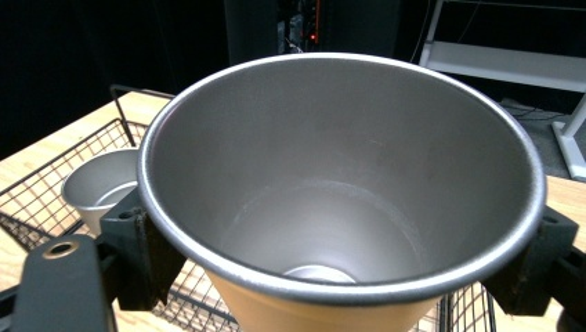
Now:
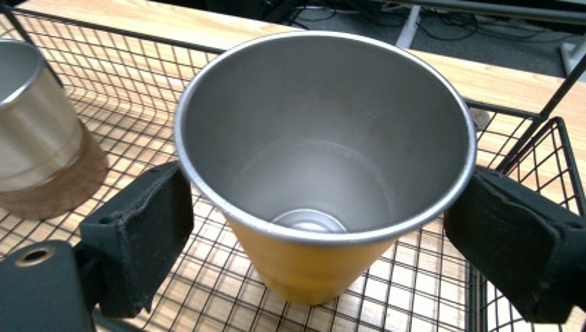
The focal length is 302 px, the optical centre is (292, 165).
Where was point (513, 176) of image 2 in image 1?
hidden
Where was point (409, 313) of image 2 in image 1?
out of view
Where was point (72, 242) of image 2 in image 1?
hidden
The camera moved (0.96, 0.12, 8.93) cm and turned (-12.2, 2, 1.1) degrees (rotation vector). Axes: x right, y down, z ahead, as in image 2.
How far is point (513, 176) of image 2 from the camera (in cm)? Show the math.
Match in image 1: hidden, so can't triangulate
Depth by eye ≈ 21.4 cm
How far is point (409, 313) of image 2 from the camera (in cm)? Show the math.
Match in image 1: out of view, so can't triangulate
Depth by eye ≈ 15.8 cm
